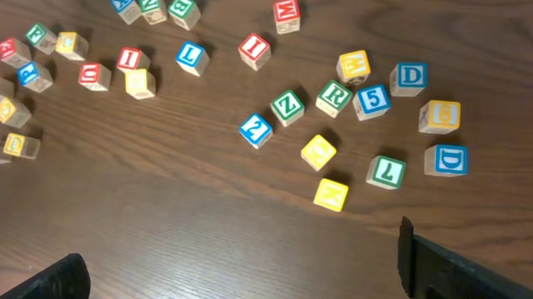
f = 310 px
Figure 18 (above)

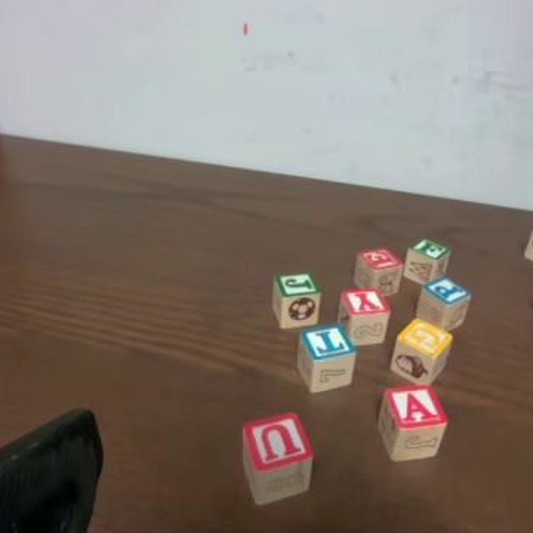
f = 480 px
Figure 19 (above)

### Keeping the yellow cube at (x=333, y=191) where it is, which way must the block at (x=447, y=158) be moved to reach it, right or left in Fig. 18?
Left.

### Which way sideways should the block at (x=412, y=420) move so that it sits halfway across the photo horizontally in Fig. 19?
Left.

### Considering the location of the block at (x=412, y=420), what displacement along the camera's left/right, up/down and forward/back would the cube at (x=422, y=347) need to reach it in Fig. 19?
16 mm to the left, then 32 mm down, then 51 mm back.

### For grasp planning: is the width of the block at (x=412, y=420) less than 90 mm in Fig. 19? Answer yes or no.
Yes.

